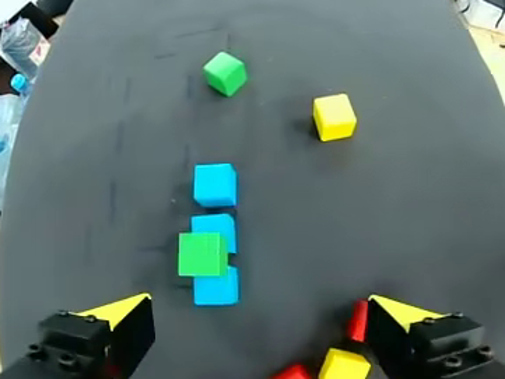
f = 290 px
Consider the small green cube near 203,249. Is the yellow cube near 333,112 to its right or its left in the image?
right

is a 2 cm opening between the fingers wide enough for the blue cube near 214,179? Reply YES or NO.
NO

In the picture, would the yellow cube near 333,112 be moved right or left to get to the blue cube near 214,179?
left

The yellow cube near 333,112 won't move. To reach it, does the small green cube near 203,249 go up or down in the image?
up

